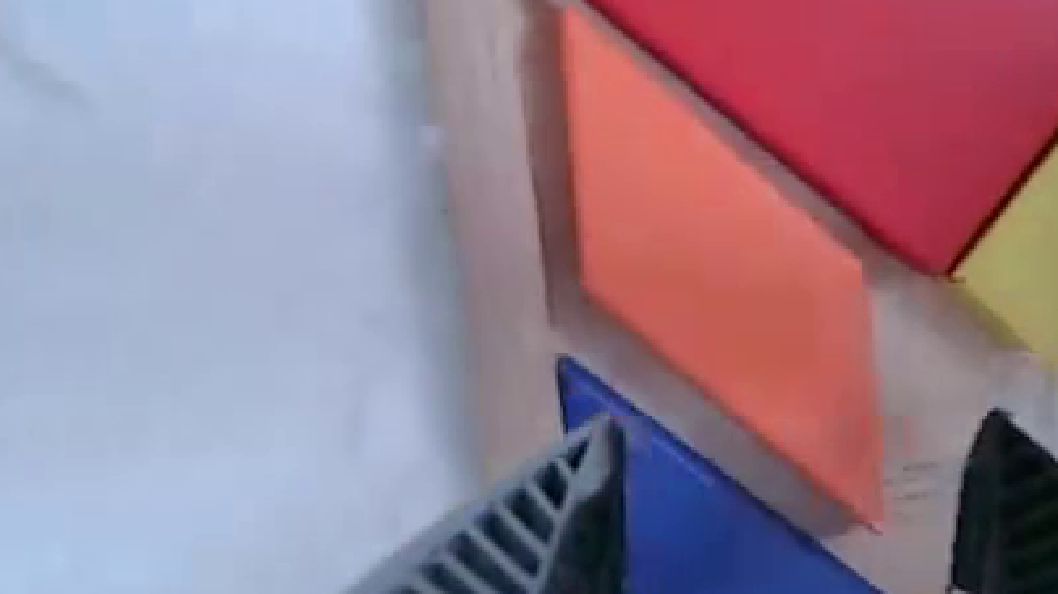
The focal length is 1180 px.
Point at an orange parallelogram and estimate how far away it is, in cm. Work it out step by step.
Pixel: (705, 260)
Opposite edges: (648, 343), (787, 197)
Apparent size = sqrt((787 - 648)^2 + (343 - 197)^2) = 202 px
Physical size ≈ 2.6 cm
Depth = focal length * physical size / apparent size = 1180 * 2.6 / 202 = 15.2 cm
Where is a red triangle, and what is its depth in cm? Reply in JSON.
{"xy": [904, 17], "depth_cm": 15.2}
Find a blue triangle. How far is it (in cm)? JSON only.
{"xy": [721, 590], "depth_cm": 15.3}
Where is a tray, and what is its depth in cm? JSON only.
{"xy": [451, 145], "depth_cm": 14.9}
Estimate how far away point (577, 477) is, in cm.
11.4
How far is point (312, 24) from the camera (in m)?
0.147
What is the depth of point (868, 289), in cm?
15.8
